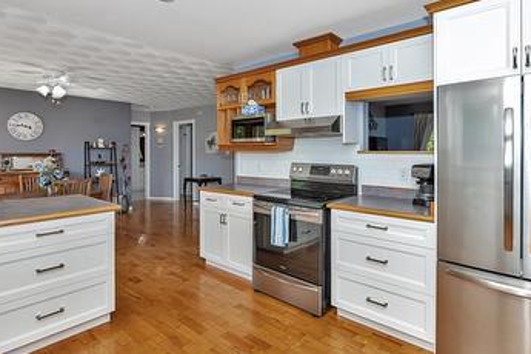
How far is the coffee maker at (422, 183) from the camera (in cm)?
234.0
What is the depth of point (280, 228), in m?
2.646
